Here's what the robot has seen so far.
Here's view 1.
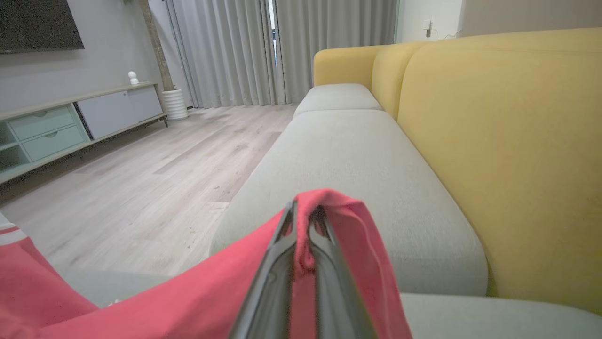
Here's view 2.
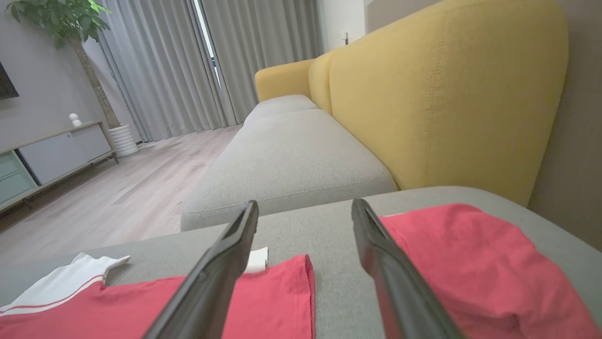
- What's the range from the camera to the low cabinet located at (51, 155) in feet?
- Around 6.1 ft
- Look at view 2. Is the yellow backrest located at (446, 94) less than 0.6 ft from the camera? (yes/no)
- No
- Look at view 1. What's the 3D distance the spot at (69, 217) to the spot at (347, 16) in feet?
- Around 10.8 ft
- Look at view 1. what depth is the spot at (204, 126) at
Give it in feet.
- Around 8.5 ft
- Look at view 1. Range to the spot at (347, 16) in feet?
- Around 9.1 ft
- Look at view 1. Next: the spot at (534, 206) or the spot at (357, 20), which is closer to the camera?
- The spot at (534, 206)
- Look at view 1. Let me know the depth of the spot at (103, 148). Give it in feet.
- Around 7.2 ft
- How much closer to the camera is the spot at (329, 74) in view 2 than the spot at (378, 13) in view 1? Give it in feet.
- 4.2 ft
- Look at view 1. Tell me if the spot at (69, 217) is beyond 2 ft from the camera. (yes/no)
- Yes
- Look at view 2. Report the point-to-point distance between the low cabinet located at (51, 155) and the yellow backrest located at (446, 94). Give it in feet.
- Around 9.1 ft
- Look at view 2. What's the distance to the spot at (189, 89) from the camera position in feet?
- Around 10.7 ft
